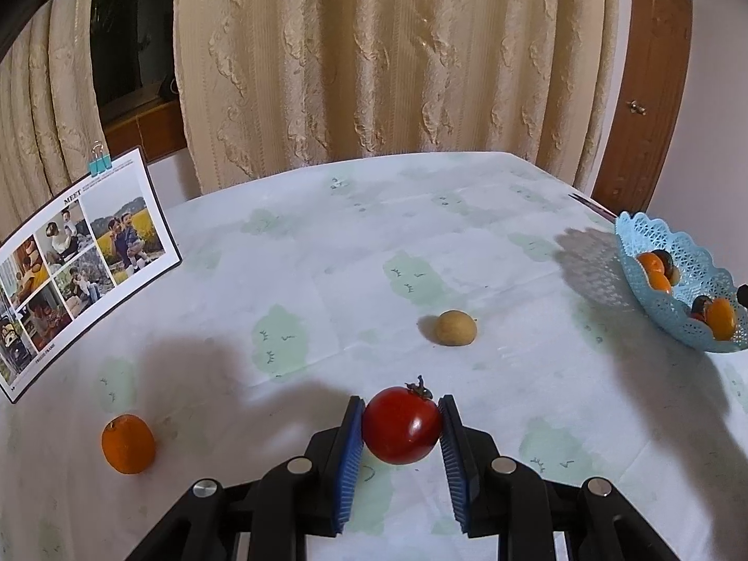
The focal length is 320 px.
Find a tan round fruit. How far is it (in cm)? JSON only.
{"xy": [455, 328], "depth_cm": 21.1}
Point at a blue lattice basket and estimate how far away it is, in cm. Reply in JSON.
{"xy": [640, 234], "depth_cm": 30.4}
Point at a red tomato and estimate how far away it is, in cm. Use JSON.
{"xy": [400, 422], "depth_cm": 10.4}
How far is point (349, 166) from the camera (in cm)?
40.7
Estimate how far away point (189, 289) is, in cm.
25.4
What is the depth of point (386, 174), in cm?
41.9
